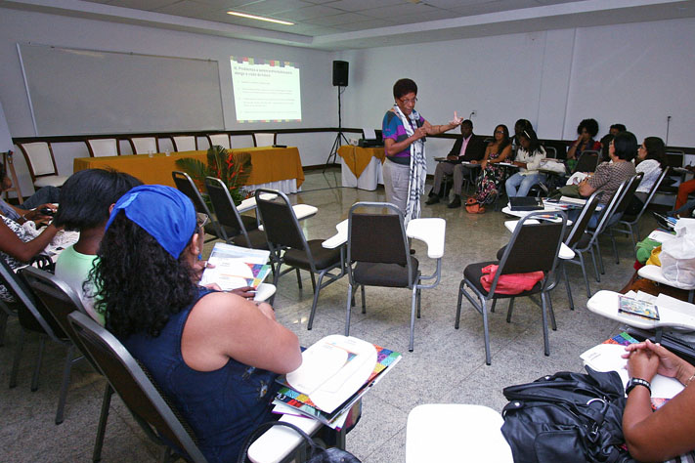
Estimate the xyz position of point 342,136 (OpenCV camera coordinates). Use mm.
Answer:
(-45, -2352, 10506)

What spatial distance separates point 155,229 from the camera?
1.05 meters

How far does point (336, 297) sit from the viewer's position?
11.1ft

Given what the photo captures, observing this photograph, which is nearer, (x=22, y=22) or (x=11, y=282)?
(x=11, y=282)

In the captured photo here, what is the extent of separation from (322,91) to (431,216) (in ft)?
19.1

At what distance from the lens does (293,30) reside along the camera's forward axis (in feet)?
27.1

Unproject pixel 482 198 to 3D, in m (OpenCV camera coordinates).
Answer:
(2.14, -0.50, 6.29)

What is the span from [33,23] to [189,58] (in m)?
2.23

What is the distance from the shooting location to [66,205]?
182cm

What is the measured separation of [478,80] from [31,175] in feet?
25.0

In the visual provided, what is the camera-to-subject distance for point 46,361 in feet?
8.67

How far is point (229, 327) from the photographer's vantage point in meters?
1.03

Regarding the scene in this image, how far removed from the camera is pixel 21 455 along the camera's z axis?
191cm

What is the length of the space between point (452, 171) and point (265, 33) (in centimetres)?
441

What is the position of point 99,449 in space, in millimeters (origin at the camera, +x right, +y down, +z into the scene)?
(-1023, 920, 1837)

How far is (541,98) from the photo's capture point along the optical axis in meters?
7.25

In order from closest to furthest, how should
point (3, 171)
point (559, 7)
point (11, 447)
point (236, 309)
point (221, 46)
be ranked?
point (236, 309), point (11, 447), point (3, 171), point (559, 7), point (221, 46)

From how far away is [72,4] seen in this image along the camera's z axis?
620cm

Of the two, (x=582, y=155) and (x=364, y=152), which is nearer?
(x=582, y=155)

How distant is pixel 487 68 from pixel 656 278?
7.05 m

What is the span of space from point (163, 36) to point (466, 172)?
588 centimetres

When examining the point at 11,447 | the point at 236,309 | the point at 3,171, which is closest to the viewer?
the point at 236,309

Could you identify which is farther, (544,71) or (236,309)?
(544,71)
